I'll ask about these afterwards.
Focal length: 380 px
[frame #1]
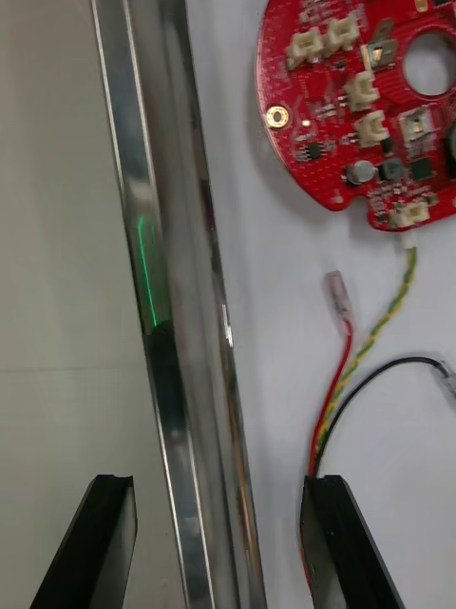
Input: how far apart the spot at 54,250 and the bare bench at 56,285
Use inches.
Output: around 0.6 inches
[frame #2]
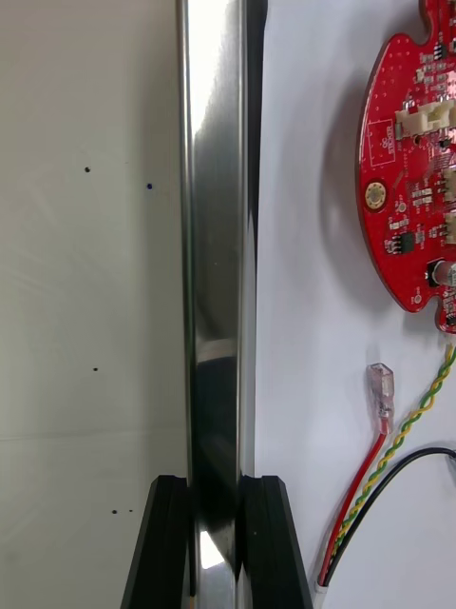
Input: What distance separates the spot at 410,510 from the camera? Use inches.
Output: around 6.2 inches
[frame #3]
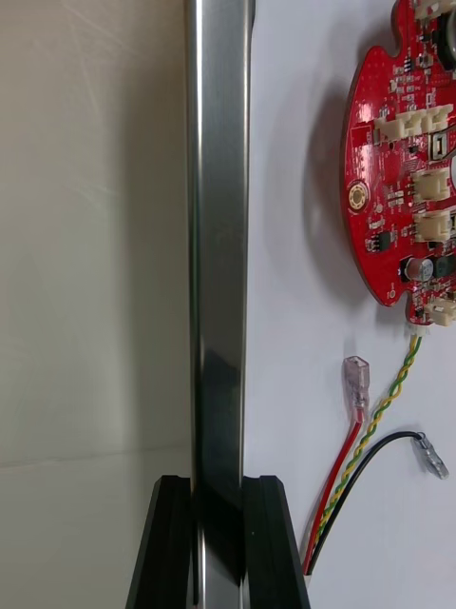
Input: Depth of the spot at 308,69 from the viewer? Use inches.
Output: around 4.7 inches
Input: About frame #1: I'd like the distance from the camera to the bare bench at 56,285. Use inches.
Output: around 5.8 inches
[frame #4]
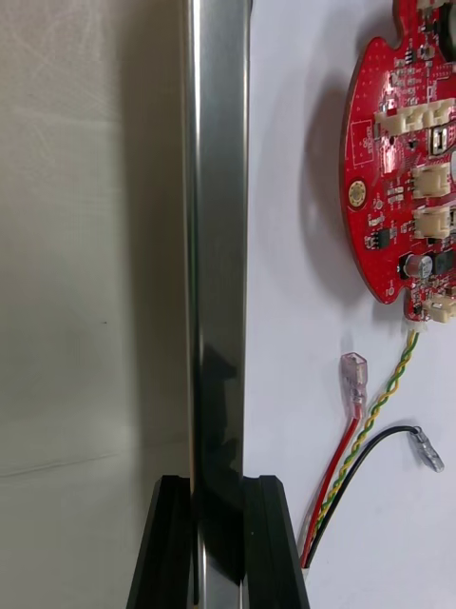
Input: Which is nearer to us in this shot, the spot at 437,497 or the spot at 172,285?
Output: the spot at 172,285
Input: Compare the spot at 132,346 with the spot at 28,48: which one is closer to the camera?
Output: the spot at 28,48
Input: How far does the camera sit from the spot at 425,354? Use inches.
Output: around 6.1 inches
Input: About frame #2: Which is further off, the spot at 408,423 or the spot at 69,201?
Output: the spot at 408,423
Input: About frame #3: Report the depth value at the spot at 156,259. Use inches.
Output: around 4.9 inches
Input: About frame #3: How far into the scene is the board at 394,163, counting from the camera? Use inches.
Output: around 4.8 inches
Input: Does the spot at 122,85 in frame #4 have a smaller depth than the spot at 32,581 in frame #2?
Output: yes
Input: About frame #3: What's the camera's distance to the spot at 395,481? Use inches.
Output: around 7.0 inches
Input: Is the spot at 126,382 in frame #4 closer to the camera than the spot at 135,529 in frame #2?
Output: yes
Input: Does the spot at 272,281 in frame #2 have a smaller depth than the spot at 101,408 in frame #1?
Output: yes
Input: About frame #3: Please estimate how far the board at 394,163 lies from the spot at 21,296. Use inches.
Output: around 5.0 inches
